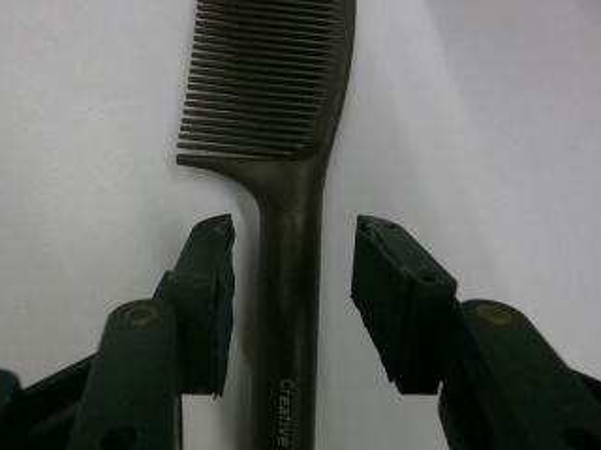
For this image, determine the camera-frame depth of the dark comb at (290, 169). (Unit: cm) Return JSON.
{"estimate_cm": 12.6}
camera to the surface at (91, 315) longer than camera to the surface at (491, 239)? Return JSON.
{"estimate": false}
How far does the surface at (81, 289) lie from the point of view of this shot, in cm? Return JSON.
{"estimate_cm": 11.5}
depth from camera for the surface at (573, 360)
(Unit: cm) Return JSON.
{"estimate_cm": 15.8}
